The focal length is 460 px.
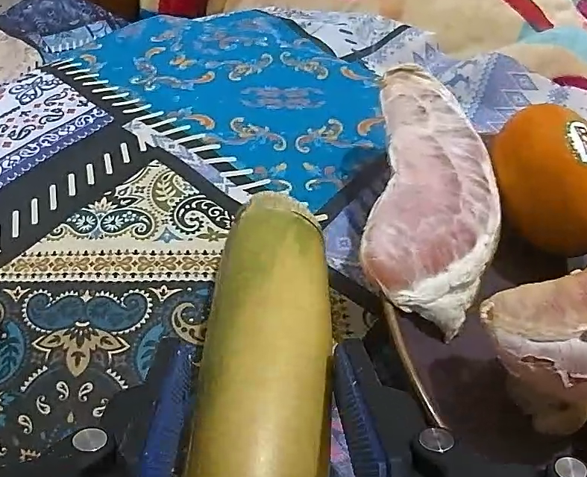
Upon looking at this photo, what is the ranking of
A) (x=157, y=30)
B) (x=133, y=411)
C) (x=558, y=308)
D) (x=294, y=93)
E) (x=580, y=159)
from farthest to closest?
(x=157, y=30) > (x=294, y=93) > (x=580, y=159) > (x=558, y=308) > (x=133, y=411)

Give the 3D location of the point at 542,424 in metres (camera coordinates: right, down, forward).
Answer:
(0.082, 0.060, 0.126)

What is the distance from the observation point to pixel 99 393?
13.0 cm

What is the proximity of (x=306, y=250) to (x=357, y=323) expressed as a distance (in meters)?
0.04

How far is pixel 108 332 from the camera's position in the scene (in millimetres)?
144

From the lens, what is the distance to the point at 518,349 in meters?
0.10

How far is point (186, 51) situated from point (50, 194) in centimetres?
13.3

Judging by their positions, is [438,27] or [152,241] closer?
[152,241]

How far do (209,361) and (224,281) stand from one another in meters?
0.03

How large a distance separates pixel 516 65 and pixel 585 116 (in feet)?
0.24

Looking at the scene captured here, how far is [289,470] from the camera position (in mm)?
91

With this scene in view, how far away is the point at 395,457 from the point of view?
0.246 feet

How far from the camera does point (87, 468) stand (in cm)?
6.6

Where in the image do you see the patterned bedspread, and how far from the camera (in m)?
[88,314], 0.147 m

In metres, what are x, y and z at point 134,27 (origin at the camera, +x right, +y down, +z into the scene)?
(-0.109, -0.149, 0.287)

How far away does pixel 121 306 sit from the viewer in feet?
0.50

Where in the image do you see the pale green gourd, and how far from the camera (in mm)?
(267, 381), 103 mm

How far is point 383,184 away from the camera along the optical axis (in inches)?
8.18

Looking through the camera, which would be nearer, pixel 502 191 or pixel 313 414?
pixel 313 414
